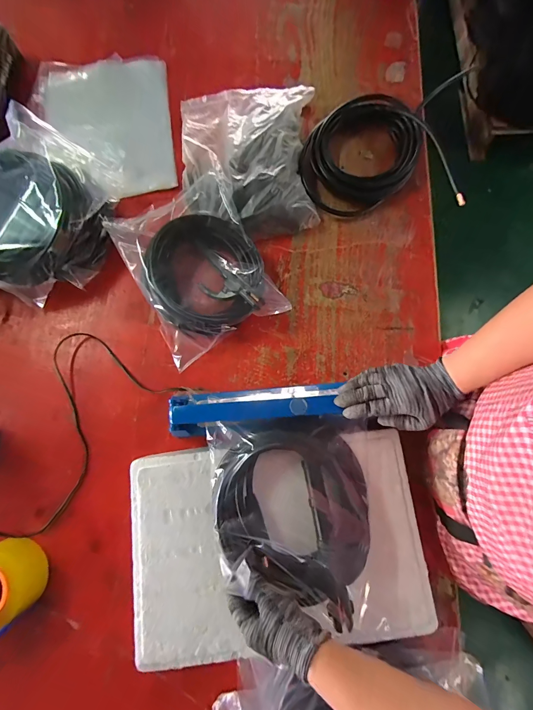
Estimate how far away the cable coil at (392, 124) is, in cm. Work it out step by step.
Edge pixels: (298, 172), (452, 172)
Real size ~ 32.2 cm
Size in pixels = 452 - 298 = 154 px
Focal length ~ 310 px
Distance = focal length * real size / size in pixels = 310 * 32.2 / 154 = 64.8 cm
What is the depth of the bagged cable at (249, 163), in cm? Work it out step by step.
Edge pixels: (254, 88), (254, 239)
Real size ~ 31.4 cm
Size in pixels = 239 - 88 = 151 px
Distance = focal length * real size / size in pixels = 310 * 31.4 / 151 = 64.5 cm
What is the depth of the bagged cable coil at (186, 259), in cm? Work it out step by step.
Edge pixels: (108, 219), (185, 369)
Real size ~ 32.3 cm
Size in pixels = sqrt((185 - 108)**2 + (369 - 219)**2) = 169 px
Distance = focal length * real size / size in pixels = 310 * 32.3 / 169 = 59.2 cm
